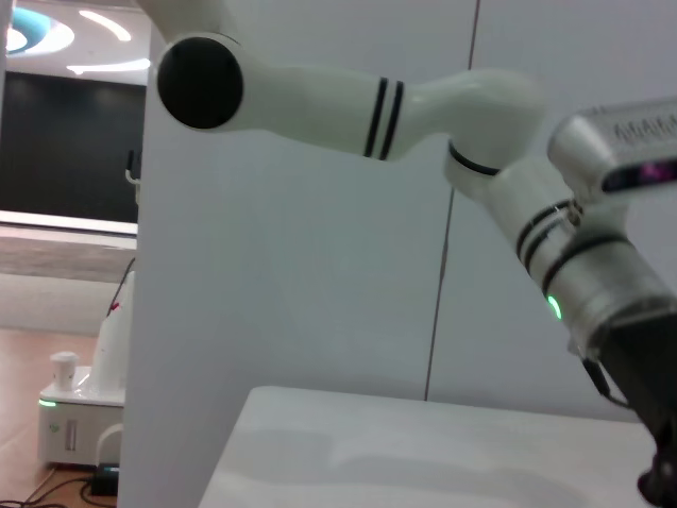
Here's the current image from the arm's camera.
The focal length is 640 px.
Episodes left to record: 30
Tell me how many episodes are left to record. 30 episodes
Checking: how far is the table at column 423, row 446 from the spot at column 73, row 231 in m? 3.77 m
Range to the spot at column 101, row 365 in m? 1.87 m
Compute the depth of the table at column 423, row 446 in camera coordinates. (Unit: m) 0.63 m
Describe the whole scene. A white robot arm with black bands reaches across the view in front of pale wall panels, above a white surface. On the left, past the edge of the panels, there is a white machine on the floor with cables near it. Farther back is a large dark panel beneath a ceiling with curved lights.
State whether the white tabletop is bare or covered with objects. The visible part of the white tabletop is bare.
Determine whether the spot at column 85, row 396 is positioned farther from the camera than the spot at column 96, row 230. no
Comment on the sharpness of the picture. The picture is somewhat soft and blurry, with fine details hard to make out.
